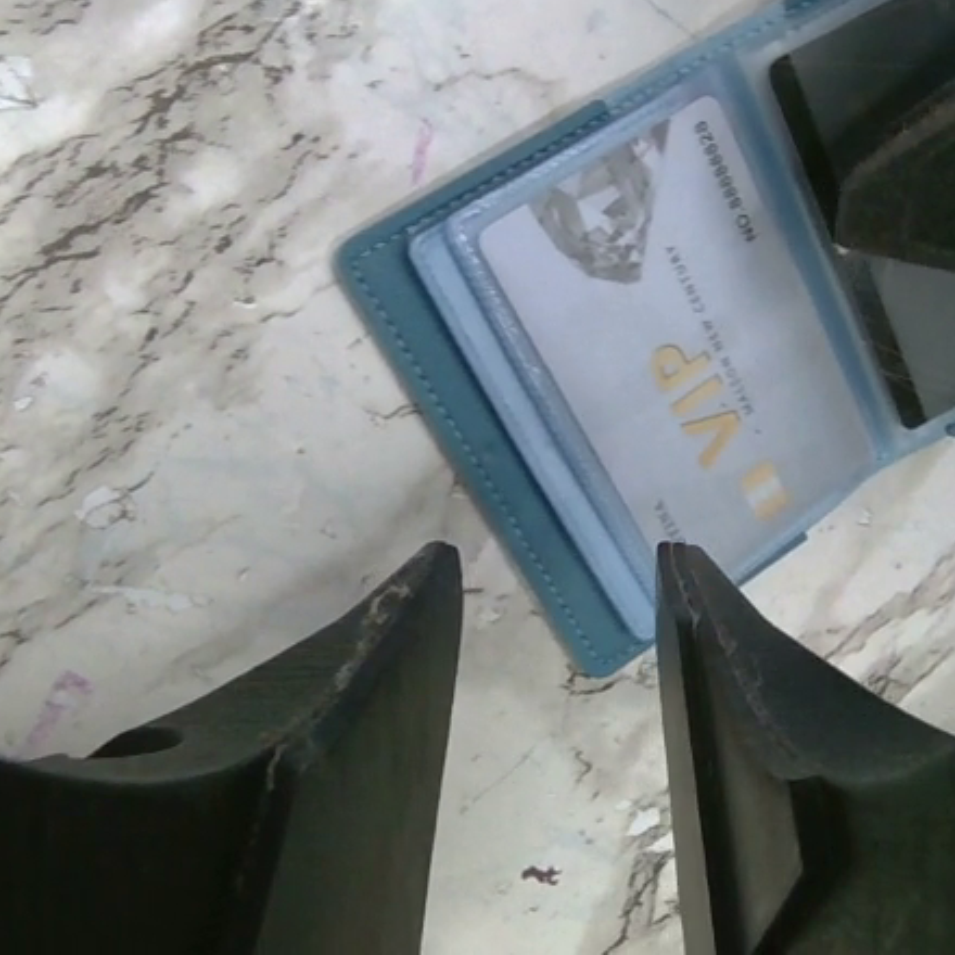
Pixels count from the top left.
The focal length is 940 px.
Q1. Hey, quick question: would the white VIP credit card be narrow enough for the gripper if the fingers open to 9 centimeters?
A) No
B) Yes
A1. B) Yes

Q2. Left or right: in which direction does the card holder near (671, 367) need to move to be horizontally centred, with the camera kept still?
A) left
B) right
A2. A) left

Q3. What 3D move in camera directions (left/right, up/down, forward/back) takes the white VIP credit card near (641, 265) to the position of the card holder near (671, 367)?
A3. right by 0.6 centimeters, down by 2.0 centimeters, forward by 0.7 centimeters

